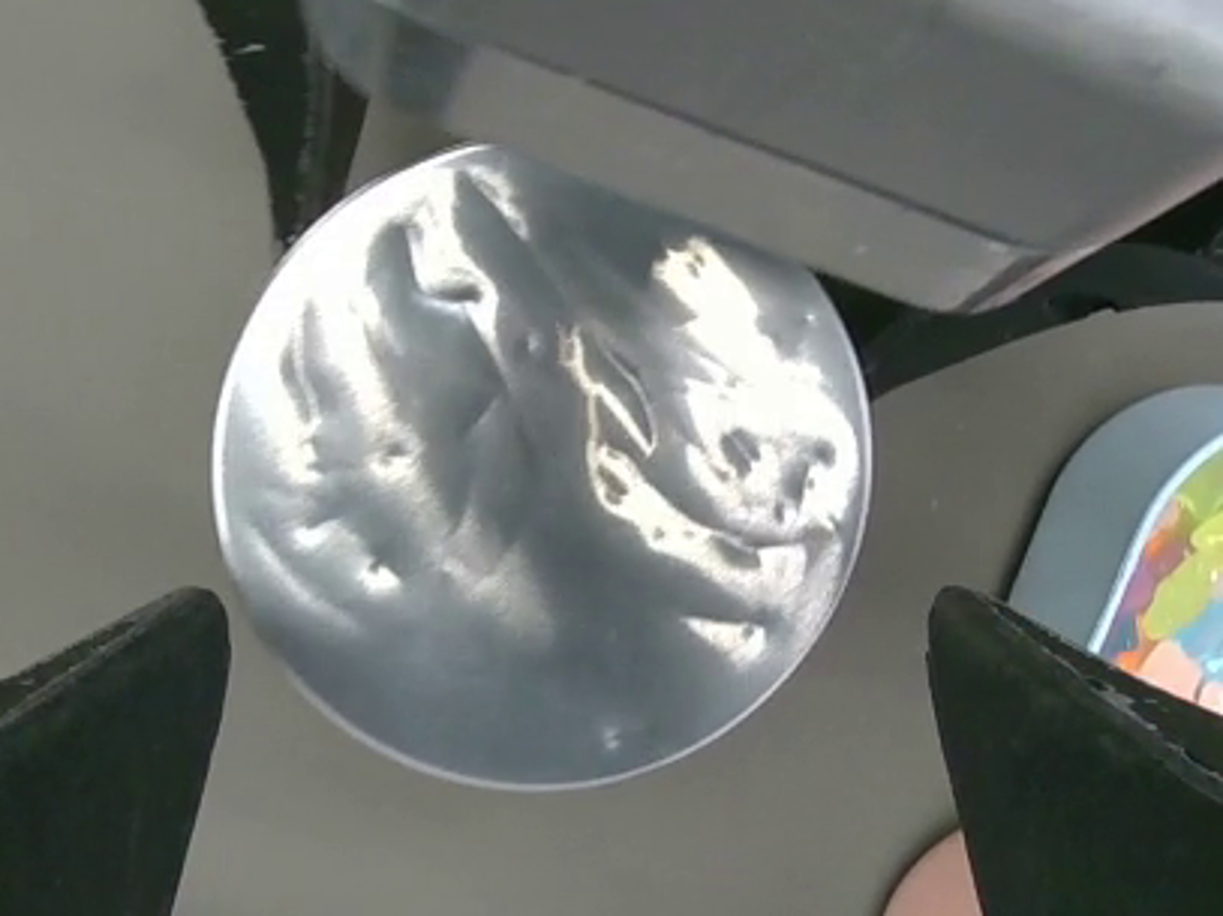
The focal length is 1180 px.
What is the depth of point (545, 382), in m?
0.141
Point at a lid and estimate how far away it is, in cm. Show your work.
Location: (539, 476)
Edges: (226, 371), (836, 602)
Size in pixels = √((836 - 226)² + (602 - 371)²) = 652 px
Actual size ≈ 8.2 cm
Depth = focal length · actual size / size in pixels = 1180 · 8.2 / 652 = 14.8 cm
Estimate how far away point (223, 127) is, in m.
0.230
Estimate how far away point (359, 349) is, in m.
0.137
